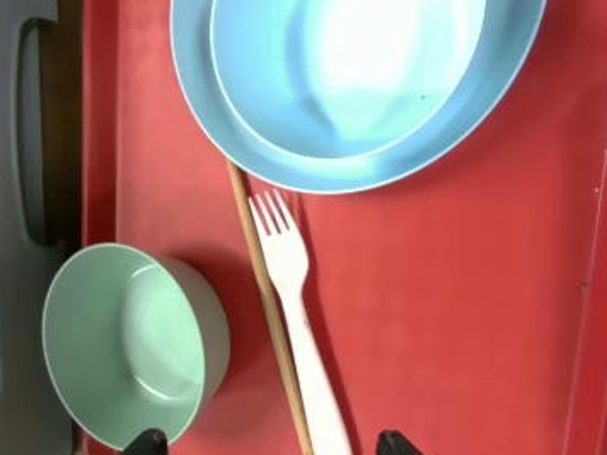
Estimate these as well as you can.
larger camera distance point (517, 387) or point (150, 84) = point (150, 84)
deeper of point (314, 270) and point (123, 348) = point (123, 348)
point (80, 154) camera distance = 14.2 in
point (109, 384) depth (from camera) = 13.3 in
